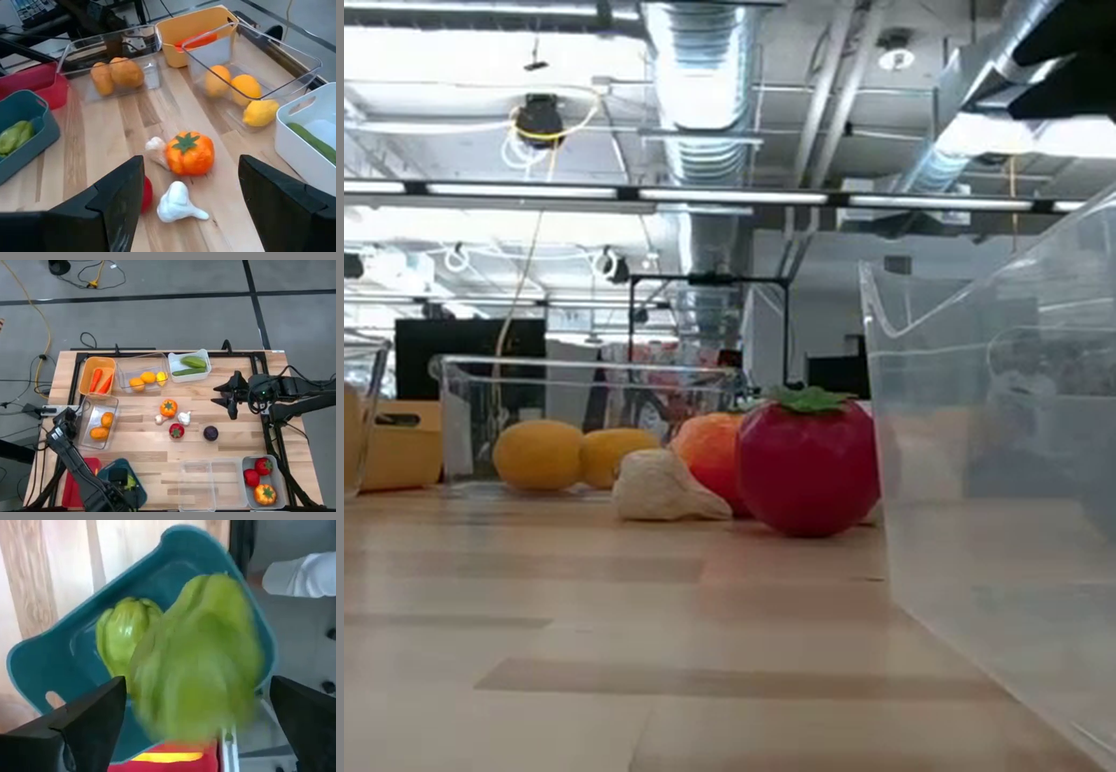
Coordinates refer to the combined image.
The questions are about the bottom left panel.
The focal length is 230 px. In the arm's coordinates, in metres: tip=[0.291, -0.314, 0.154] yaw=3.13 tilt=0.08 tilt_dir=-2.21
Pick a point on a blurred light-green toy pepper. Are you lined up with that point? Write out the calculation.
Blurred light-green toy pepper: at (196, 660)
Spot straight below the gripper: (199, 688)
Gap right in the picture ≈ -0.001 m
Gap up in the picture ≈ 0.015 m
Picture right, in the arm's axes = (cos(yaw), sin(yaw)) = (cos(3.13), sin(3.13)) = (-1.000, 0.012)
Picture up, in the arm's axes = (-sin(yaw), cos(yaw)) = (-0.012, -1.000)
Move = gap right × picture right + gap up × picture up = -0.001 × (-1.000, 0.012) + 0.015 × (-0.012, -1.000) = (0.001, -0.015) m
Target = tip + move = (0.291, -0.314) + (0.001, -0.015) = (0.292, -0.329) m
Distance to move = √(0.001² + (-0.015)²) = 0.015 m
Lined up (within 0.02 m)? 0.015 < 0.02, so yes
